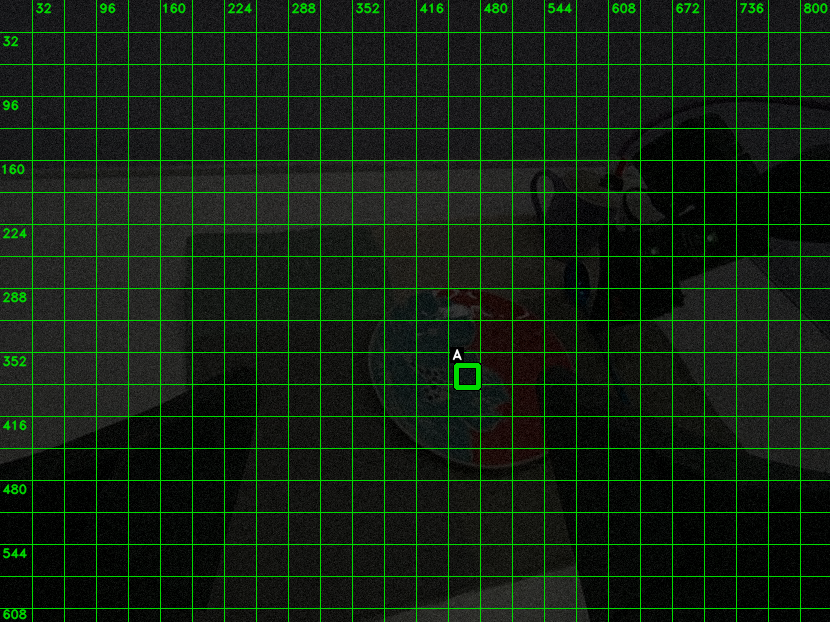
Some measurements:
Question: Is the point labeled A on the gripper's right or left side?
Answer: Right

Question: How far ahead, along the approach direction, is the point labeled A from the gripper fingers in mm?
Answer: 196 mm

